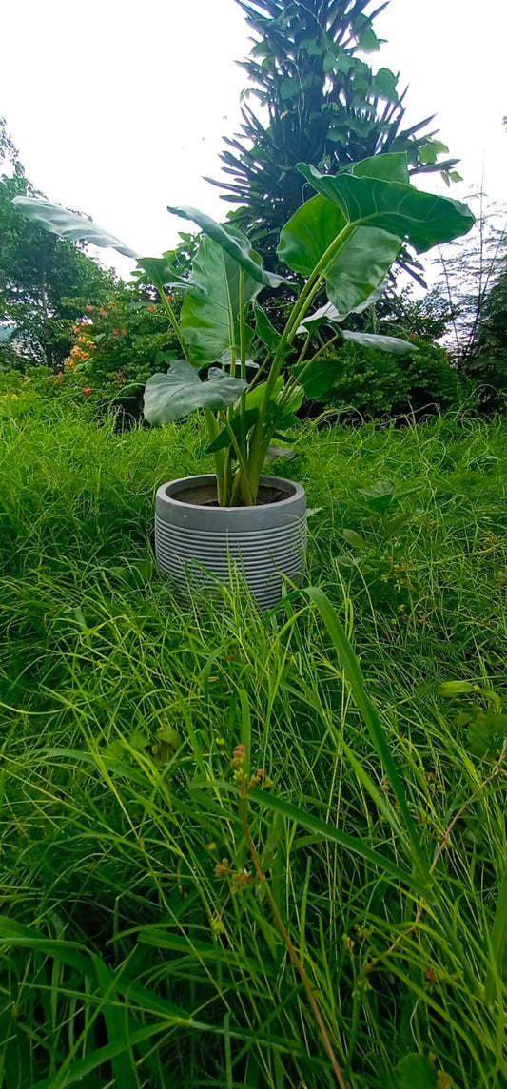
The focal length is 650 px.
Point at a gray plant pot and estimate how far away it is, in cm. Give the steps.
Location: (231, 534)
Endpoints: (154, 526), (304, 543)
Apparent size = √((304 − 154)² + (543 − 526)²) = 151 px
Actual size ≈ 34.3 cm
Distance = focal length × actual size ÷ apparent size = 650 × 34.3 ÷ 151 = 147.6 cm
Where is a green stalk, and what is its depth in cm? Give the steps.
Location: (280, 352)
Endpoints: (251, 491), (347, 223)
Apparent size = √((347 − 251)² + (491 − 223)²) = 285 px
Actual size ≈ 66.5 cm
Distance = focal length × actual size ÷ apparent size = 650 × 66.5 ÷ 285 = 151.7 cm
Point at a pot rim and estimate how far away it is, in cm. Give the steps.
Location: (211, 479)
Endpoints: (157, 493), (304, 495)
Apparent size = √((304 − 157)² + (495 − 493)²) = 147 px
Actual size ≈ 39.0 cm
Distance = focal length × actual size ÷ apparent size = 650 × 39.0 ÷ 147 = 172.4 cm
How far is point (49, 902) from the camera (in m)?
0.90
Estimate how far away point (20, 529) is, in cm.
173.0
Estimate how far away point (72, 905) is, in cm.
90.1
